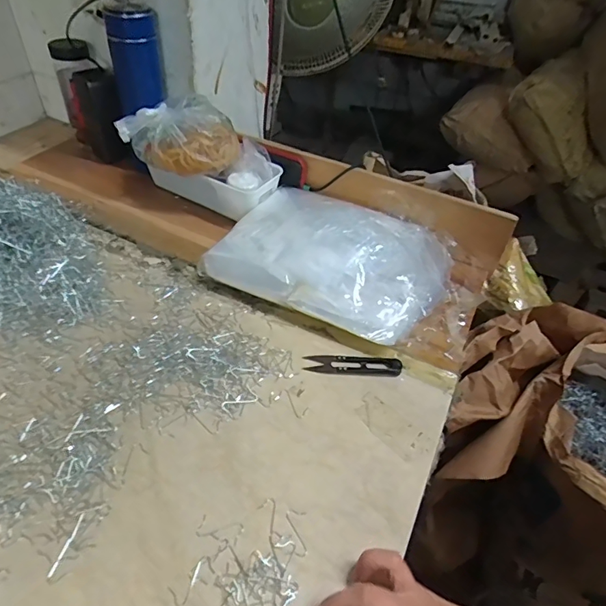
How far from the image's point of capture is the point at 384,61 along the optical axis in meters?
1.86

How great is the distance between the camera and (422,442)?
423 mm

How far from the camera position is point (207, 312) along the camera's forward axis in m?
0.52

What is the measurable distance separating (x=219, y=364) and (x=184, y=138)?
0.988ft

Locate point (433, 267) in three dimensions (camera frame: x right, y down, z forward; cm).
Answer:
(15.7, -4.3, 53.3)

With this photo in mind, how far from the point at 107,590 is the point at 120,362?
20.5cm

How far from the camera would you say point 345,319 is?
1.595 feet

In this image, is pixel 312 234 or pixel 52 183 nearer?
pixel 312 234

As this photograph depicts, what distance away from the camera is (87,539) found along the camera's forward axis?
13.38 inches

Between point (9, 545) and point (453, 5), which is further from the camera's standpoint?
point (453, 5)

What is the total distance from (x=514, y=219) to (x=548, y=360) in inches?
7.53

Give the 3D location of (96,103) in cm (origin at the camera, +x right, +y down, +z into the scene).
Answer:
(-30.9, -29.8, 66.7)

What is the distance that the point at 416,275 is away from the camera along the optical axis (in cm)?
51.6

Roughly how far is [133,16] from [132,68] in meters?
0.06

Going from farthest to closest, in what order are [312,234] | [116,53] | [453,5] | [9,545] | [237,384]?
[453,5]
[116,53]
[312,234]
[237,384]
[9,545]

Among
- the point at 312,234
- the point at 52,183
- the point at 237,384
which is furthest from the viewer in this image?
the point at 52,183

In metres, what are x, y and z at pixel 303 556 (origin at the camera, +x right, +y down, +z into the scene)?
(0.000, 0.196, 0.345)

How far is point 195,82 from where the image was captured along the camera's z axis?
646 mm

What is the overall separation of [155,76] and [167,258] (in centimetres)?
27.2

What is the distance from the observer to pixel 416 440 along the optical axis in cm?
42.5

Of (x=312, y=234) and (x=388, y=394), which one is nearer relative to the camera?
(x=388, y=394)

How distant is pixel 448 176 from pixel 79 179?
2.454ft

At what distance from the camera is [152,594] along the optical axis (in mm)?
322
